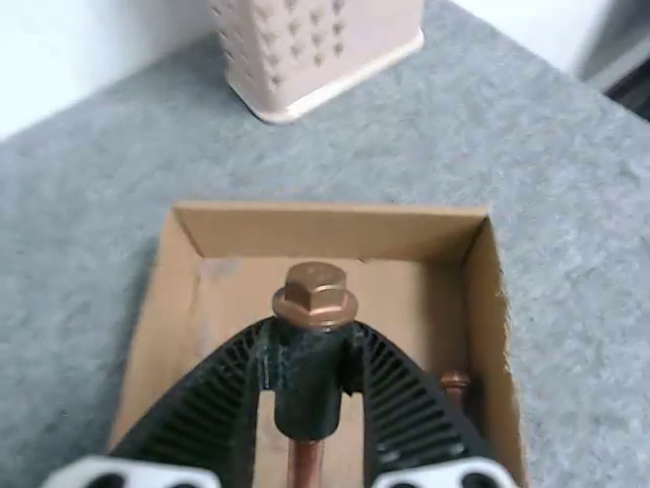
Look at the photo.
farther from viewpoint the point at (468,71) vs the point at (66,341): The point at (468,71)
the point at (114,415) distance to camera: 23.1 cm
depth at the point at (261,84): 30.5 cm
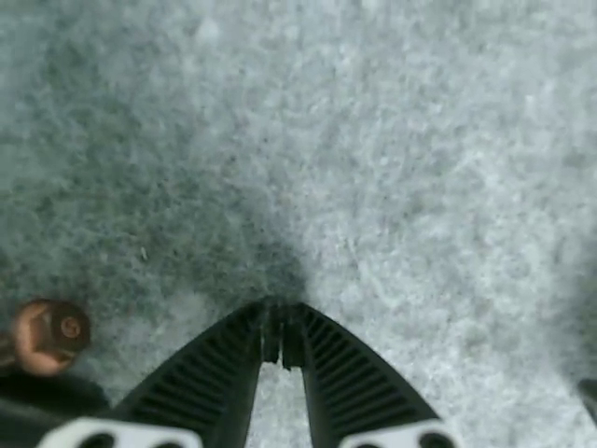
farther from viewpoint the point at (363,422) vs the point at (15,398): The point at (15,398)
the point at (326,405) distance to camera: 9.0 cm
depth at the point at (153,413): 7.8 cm
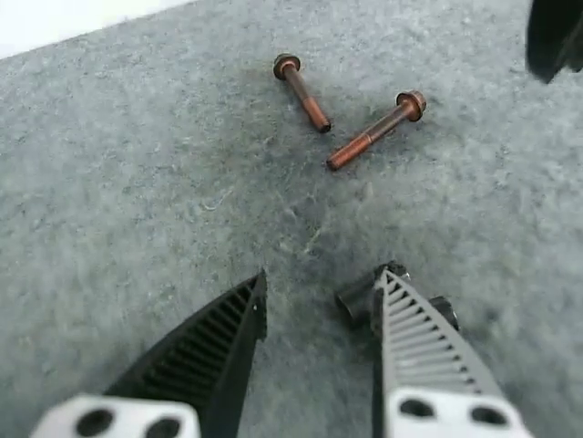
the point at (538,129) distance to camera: 25.0 cm
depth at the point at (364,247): 21.5 cm
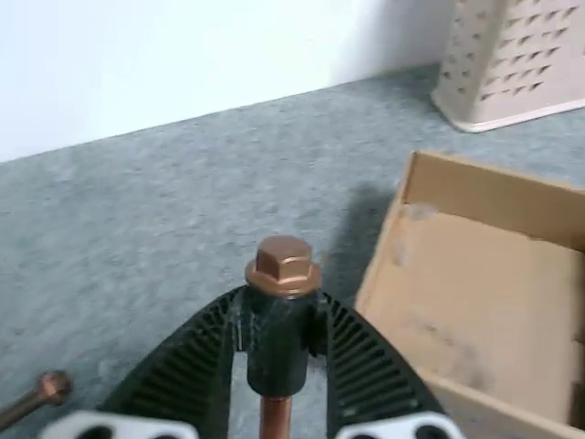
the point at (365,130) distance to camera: 38.5 cm
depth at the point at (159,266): 29.4 cm
